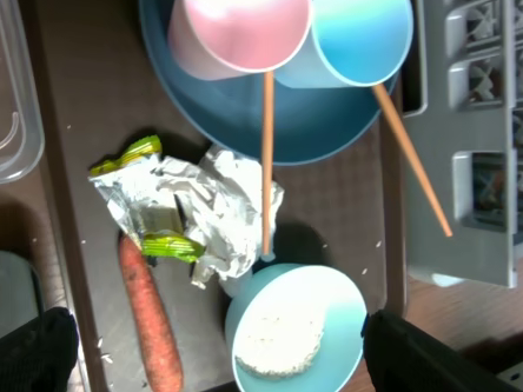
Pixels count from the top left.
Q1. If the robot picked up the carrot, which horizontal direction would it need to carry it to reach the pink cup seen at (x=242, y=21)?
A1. right

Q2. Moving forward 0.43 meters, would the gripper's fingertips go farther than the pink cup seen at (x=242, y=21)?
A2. yes

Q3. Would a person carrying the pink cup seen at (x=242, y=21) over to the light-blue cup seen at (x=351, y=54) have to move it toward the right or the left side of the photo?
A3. right

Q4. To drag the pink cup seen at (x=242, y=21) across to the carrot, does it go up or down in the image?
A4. down

